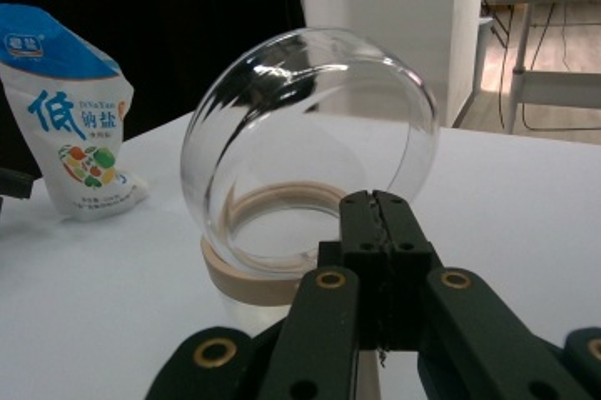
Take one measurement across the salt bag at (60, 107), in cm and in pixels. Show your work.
Actual size ≈ 10.0 cm
Opposite edges: (19, 125), (126, 79)
Size in pixels = √((126 - 19)² + (125 - 79)²) = 116 px
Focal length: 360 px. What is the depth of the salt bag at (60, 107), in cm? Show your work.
Depth = focal length · actual size / size in pixels = 360 · 10.0 / 116 = 31.0 cm
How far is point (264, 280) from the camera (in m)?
0.149
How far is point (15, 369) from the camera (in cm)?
22.9
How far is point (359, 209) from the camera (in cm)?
10.5
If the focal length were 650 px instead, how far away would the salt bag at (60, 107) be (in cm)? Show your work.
Depth = focal length · actual size / size in pixels = 650 · 10.0 / 116 = 56.0 cm
